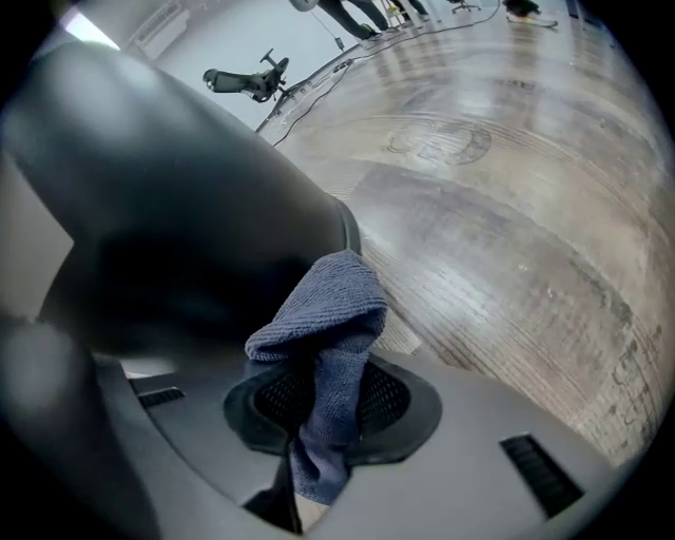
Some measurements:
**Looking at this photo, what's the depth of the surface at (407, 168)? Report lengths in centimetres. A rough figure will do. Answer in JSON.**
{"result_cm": 13}

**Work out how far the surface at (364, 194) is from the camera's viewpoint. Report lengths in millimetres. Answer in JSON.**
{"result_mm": 150}

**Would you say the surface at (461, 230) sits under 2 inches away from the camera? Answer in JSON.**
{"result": false}

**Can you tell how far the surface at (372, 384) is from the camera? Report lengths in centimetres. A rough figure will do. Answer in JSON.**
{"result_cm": 7}

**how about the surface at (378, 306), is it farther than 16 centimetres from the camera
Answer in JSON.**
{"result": false}

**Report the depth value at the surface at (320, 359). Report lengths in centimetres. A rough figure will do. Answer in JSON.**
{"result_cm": 8}

